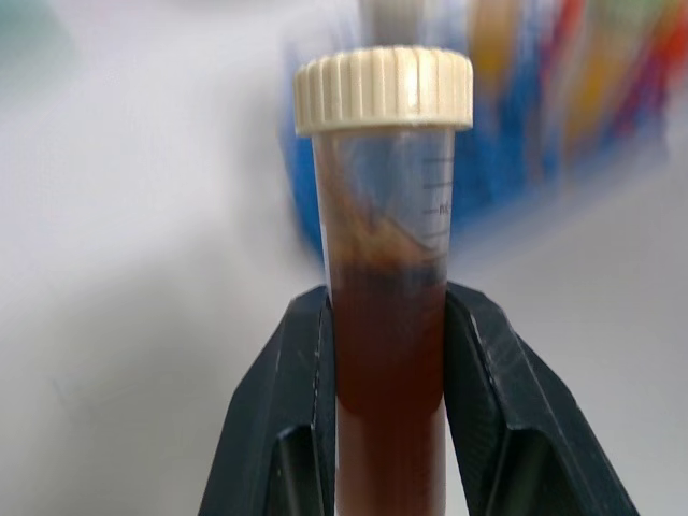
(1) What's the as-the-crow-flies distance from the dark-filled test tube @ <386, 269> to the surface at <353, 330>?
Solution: Approx. 1.4 cm.
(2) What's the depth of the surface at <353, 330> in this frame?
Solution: Approx. 8.1 cm.
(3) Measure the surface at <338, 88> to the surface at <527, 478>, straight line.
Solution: Approx. 6.6 cm.
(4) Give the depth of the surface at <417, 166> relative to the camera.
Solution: Approx. 7.2 cm.
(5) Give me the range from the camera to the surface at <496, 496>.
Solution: Approx. 6.4 cm.
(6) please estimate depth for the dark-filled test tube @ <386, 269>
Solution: Approx. 7.5 cm.
